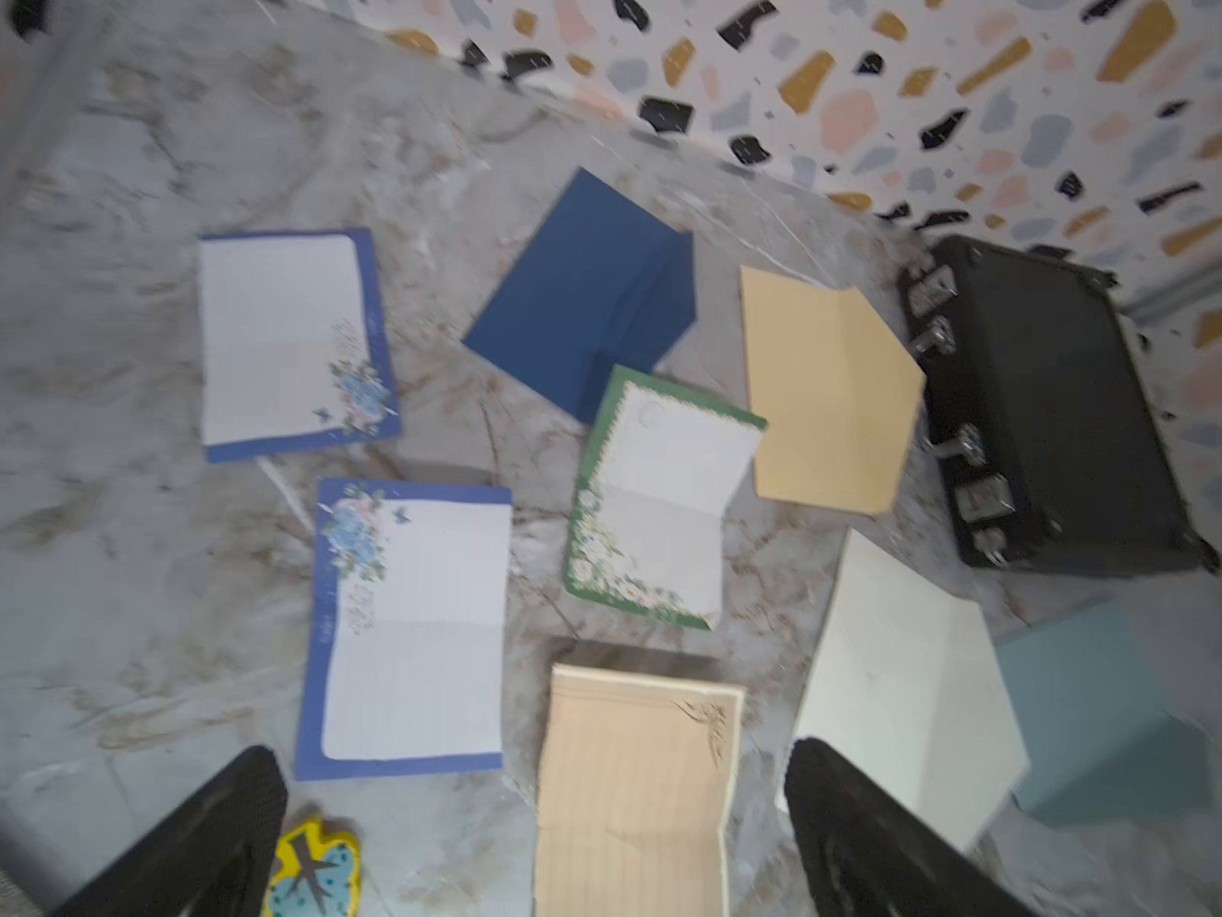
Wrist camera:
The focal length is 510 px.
the yellow envelope seen at (836, 380) est. width (millimetres)	144
farthest of the cream paper envelope seen at (638, 769) and the yellow envelope seen at (836, 380)	yellow envelope
the cream paper envelope seen at (638, 769) ↔ the yellow envelope seen at (836, 380) distance (millimetres)	366
